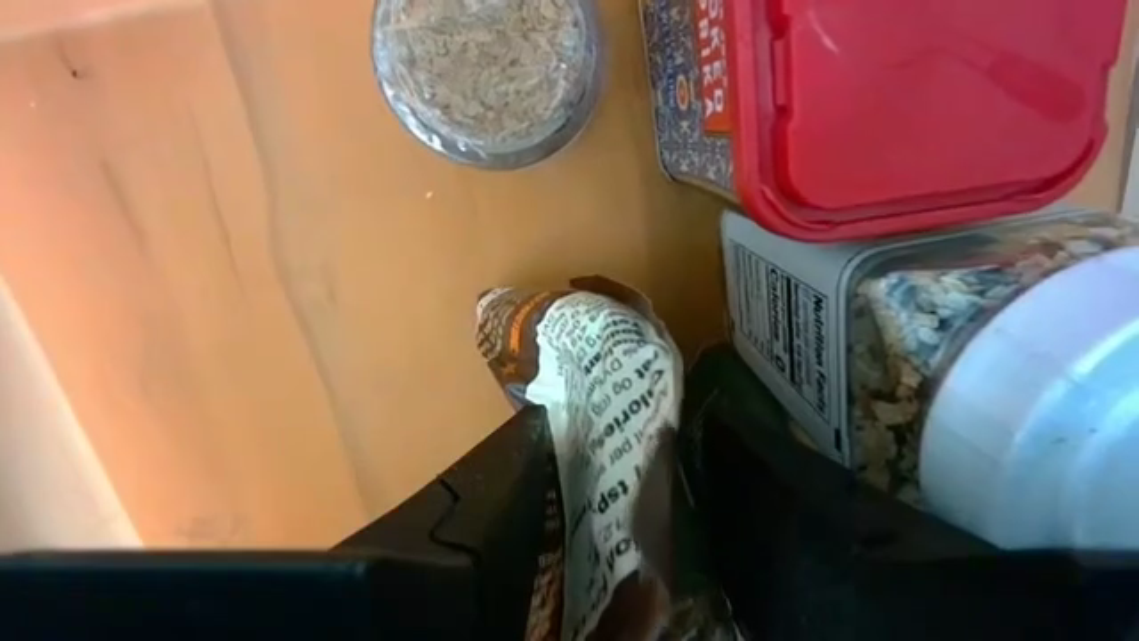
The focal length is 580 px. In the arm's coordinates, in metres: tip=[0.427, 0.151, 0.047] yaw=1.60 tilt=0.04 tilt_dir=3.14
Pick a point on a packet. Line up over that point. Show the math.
Packet: at (579, 349)
Spot straight below the gripper: (627, 426)
Error right in the picture ≈ -0.009 m
Error up in the picture ≈ 0.016 m
Picture right, in the arm's axes = (cos(yaw), sin(yaw)) = (cos(1.60), sin(1.60)) = (-0.029, 1.000)
Picture up, in the arm's axes = (-sin(yaw), cos(yaw)) = (-1.000, -0.029)
Move = error right × picture right + error up × picture up = -0.009 × (-0.029, 1.000) + 0.016 × (-1.000, -0.029) = (-0.016, -0.009) m
Target = tip + move = (0.427, 0.151) + (-0.016, -0.009) = (0.411, 0.142) m
Length of the move = √((-0.016)² + (-0.009)²) = 0.018 m
Already lined up (within 0.02 m)? 0.018 < 0.02, so yes
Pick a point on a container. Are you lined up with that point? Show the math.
Container: at (876, 118)
Spot straight below the gripper: (627, 426)
Error right in the picture ≈ 0.028 m
Error up in the picture ≈ 0.054 m
Picture right, in the arm's axes = (cos(yaw), sin(yaw)) = (cos(1.60), sin(1.60)) = (-0.029, 1.000)
Picture up, in the arm's axes = (-sin(yaw), cos(yaw)) = (-1.000, -0.029)
Move = error right × picture right + error up × picture up = 0.028 × (-0.029, 1.000) + 0.054 × (-1.000, -0.029) = (-0.055, 0.026) m
Target = tip + move = (0.427, 0.151) + (-0.055, 0.026) = (0.372, 0.177) m
Length of the move = √((-0.055)² + 0.026²) = 0.061 m
Lined up (within 0.02 m)? 0.061 ≥ 0.02, so no
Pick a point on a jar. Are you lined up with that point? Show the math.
Jar: at (488, 63)
Spot straight below the gripper: (627, 426)
Error right in the picture ≈ -0.031 m
Error up in the picture ≈ 0.071 m
Picture right, in the arm's axes = (cos(yaw), sin(yaw)) = (cos(1.60), sin(1.60)) = (-0.029, 1.000)
Picture up, in the arm's axes = (-sin(yaw), cos(yaw)) = (-1.000, -0.029)
Move = error right × picture right + error up × picture up = -0.031 × (-0.029, 1.000) + 0.071 × (-1.000, -0.029) = (-0.070, -0.033) m
Target = tip + move = (0.427, 0.151) + (-0.070, -0.033) = (0.357, 0.118) m
Length of the move = √((-0.070)² + (-0.033)²) = 0.077 m
Lined up (within 0.02 m)? 0.077 ≥ 0.02, so no
